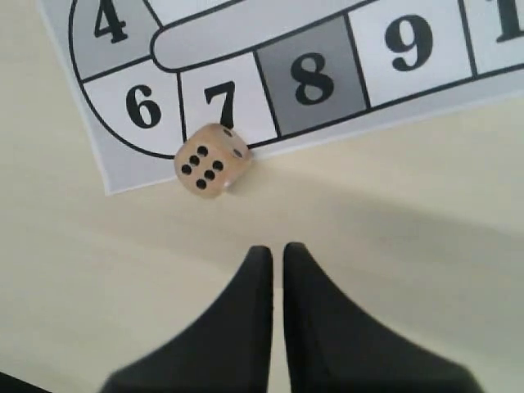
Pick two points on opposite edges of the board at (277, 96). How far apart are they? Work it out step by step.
True size: about 21.8 cm
Endpoints: (75, 96), (505, 96)
Size in the image = 505 - 75 = 430 px
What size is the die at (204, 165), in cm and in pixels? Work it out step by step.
True size: about 3.8 cm
Endpoints: (184, 185), (238, 135)
Size in the image = sqrt((238 - 184)^2 + (185 - 135)^2) = 74 px
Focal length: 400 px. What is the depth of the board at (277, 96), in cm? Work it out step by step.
Distance from the camera = focal length * true size / size in the image = 400 * 21.8 / 430 = 20.3 cm
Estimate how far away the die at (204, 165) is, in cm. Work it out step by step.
Distance from the camera = focal length * true size / size in the image = 400 * 3.8 / 74 = 20.5 cm
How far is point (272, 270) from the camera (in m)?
0.104
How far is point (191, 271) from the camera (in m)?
0.243
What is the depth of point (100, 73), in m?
0.223
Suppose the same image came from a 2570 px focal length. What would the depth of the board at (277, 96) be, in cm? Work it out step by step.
Distance from the camera = focal length * true size / size in the image = 2570 * 21.8 / 430 = 130.3 cm
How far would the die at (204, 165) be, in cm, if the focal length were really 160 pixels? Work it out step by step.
Distance from the camera = focal length * true size / size in the image = 160 * 3.8 / 74 = 8.2 cm
